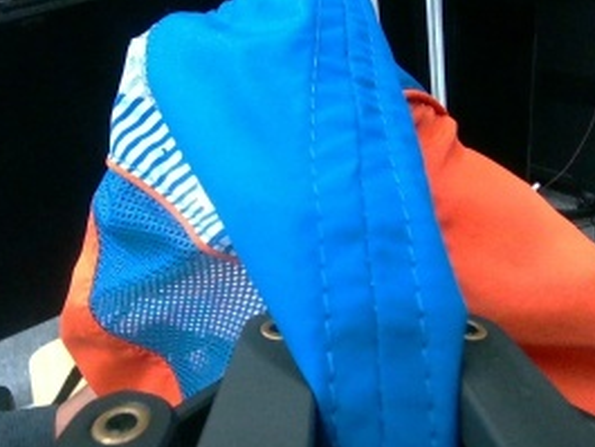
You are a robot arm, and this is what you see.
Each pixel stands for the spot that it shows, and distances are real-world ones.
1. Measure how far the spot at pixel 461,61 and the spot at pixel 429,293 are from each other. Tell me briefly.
Around 154.7 centimeters.
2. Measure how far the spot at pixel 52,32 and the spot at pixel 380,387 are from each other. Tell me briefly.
Around 120.3 centimeters.
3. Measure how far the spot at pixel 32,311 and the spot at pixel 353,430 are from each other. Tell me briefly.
Around 148.9 centimeters.
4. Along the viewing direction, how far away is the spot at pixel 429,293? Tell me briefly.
7.1 centimeters.
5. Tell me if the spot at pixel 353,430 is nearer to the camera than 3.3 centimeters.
No
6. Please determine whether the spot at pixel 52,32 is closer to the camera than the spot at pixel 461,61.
Yes
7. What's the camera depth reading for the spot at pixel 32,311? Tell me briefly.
134.0 centimeters, roughly.
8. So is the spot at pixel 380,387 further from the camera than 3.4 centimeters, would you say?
Yes
